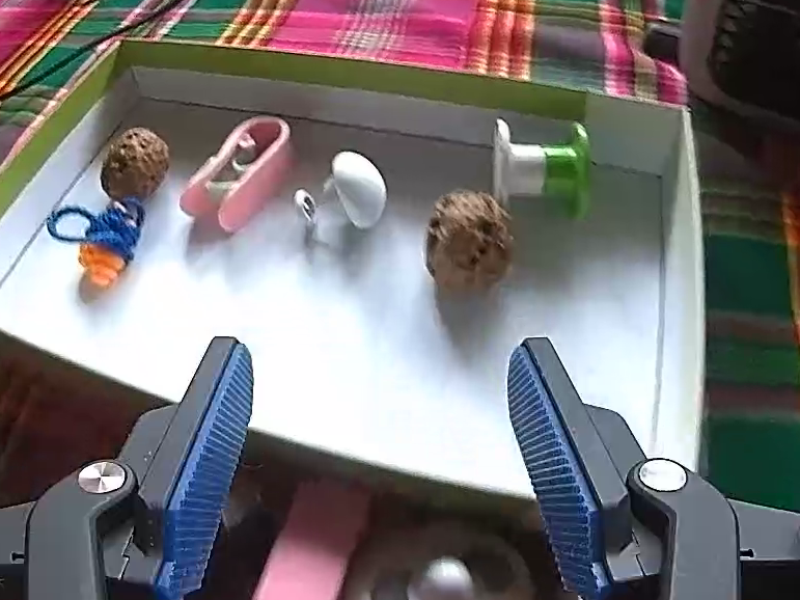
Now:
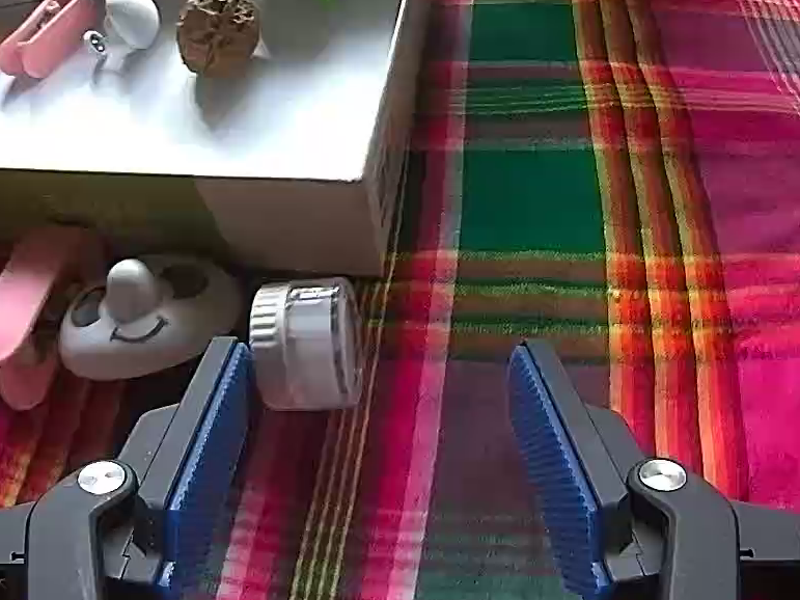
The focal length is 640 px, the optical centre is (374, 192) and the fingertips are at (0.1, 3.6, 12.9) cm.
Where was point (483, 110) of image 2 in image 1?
[722, 374]
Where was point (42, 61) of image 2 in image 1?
[239, 217]
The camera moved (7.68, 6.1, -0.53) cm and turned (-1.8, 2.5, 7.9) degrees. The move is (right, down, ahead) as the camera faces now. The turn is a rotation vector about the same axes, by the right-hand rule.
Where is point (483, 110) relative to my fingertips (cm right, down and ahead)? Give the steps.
Match in image 1: (722, 374)
Lens distortion: too large to triangulate
Depth by eye ≈ 18.7 cm
Right of the camera = (x - centre x) × depth / focal length = (483 - 374) × 18.7 / 640 = 3.2 cm
Down from the camera = (y - centre y) × depth / focal length = (110 - 192) × 18.7 / 640 = -2.4 cm
Offset = (right, down, depth) - fingertips = (3.2, -2.4, 18.7) - (0.1, 3.6, 12.9) = (3.1, -6.0, 5.8) cm
Would closing now pinch that exact spot? no
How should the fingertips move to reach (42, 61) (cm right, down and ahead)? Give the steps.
Match in image 1: (239, 217)
Lens distortion: too large to triangulate
Depth by eye ≈ 23.1 cm
Right of the camera ≈ -13.5 cm
Down from the camera ≈ -5.3 cm
Offset = (right, down, depth) - fingertips = (-13.5, -5.3, 23.1) - (0.1, 3.6, 12.9) = (-13.6, -8.9, 10.2) cm
Would closing now pinch that exact spot? no
